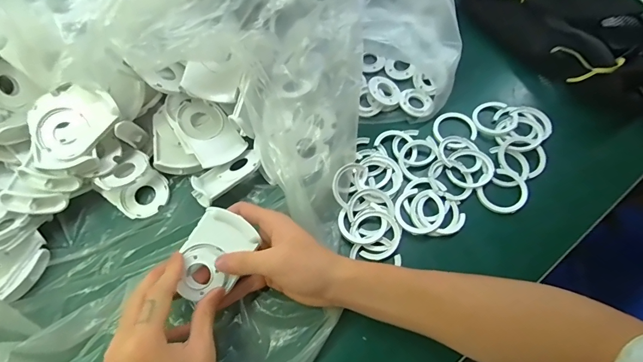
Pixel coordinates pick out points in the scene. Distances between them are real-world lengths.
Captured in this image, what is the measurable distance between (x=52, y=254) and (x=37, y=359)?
4.32 inches

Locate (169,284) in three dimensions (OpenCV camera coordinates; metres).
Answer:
(-0.124, 0.085, 0.304)

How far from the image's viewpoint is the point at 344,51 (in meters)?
0.418

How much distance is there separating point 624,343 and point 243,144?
390 millimetres

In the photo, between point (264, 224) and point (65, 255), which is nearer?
point (264, 224)

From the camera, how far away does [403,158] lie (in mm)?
434

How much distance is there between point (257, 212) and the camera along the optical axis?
349 millimetres

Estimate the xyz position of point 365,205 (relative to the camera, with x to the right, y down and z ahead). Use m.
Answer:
(0.049, 0.027, 0.408)

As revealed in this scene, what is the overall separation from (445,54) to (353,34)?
0.121 metres

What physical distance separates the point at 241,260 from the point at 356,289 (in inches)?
3.97

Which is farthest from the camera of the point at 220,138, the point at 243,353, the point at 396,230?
the point at 220,138

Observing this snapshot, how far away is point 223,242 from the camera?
338 millimetres

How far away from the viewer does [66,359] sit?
34.6 cm

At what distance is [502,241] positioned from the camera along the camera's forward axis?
41.1 centimetres

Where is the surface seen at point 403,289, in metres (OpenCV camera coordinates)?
(0.067, 0.089, 0.306)

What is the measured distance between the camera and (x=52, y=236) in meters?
0.412

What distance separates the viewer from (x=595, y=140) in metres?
0.469

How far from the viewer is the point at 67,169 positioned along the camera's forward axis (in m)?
0.385

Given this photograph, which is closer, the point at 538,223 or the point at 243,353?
the point at 243,353

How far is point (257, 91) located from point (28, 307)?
315 millimetres

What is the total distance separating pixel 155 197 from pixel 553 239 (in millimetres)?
452

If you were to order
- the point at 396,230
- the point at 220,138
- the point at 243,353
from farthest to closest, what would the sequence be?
1. the point at 220,138
2. the point at 396,230
3. the point at 243,353
